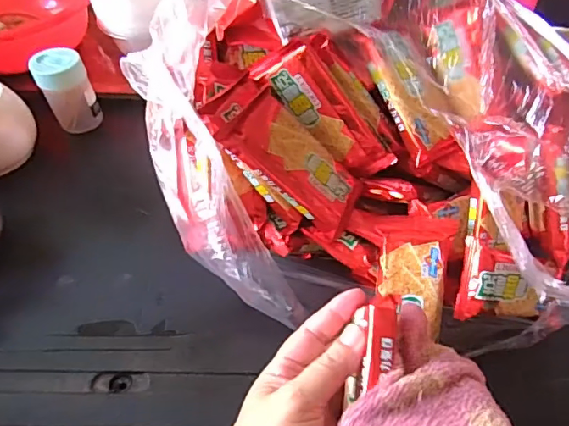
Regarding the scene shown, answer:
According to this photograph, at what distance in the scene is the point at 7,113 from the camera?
1.827 feet

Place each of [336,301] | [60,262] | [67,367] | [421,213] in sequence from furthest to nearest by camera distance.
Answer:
[60,262], [67,367], [421,213], [336,301]

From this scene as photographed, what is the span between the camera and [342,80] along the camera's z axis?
0.39 metres

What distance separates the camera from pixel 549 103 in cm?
34.4

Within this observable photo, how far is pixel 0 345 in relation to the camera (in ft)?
1.46

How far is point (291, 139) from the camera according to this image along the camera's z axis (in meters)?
0.37

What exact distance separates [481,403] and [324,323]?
108 mm

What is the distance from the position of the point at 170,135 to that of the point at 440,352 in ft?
0.75

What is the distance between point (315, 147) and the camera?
1.259ft

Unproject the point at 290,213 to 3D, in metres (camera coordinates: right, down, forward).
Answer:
(0.007, 0.001, 0.386)

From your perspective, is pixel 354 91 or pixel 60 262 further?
pixel 60 262

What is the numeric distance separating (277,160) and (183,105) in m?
0.07

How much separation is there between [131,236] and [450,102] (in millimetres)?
318

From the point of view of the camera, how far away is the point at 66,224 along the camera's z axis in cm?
53.1

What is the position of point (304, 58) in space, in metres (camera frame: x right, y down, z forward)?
(0.016, -0.113, 0.371)

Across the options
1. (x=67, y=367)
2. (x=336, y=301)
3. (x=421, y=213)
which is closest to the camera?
(x=336, y=301)

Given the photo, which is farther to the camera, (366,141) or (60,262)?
(60,262)

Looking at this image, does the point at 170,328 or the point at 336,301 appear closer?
the point at 336,301

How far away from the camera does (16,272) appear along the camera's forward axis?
486 mm

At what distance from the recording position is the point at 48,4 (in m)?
0.72

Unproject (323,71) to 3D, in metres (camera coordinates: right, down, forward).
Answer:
(0.031, -0.106, 0.376)

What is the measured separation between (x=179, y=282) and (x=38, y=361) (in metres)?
0.12

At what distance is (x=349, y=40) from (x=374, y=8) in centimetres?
3.2
